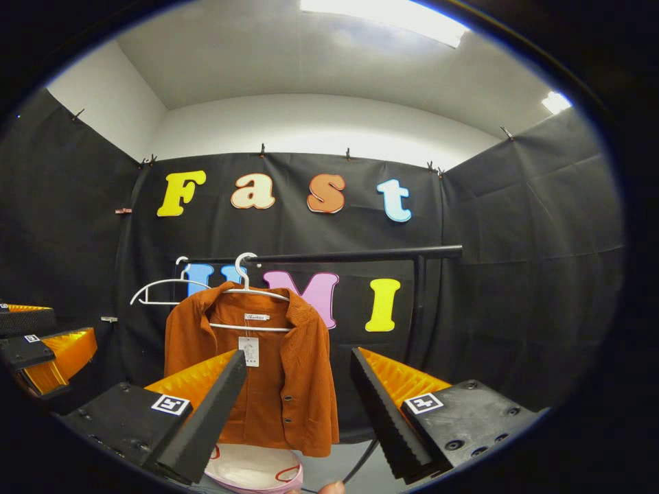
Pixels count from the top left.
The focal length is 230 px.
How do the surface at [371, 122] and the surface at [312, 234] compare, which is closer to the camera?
The surface at [312, 234]

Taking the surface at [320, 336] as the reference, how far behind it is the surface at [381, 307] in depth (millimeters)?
565 mm

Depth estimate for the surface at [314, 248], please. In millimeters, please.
1069 mm

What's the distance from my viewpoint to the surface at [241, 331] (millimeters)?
454 mm

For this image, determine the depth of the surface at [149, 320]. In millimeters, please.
856 mm

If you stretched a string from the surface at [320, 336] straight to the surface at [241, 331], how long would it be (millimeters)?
187 mm

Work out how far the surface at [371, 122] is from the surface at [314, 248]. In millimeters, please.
1548 mm

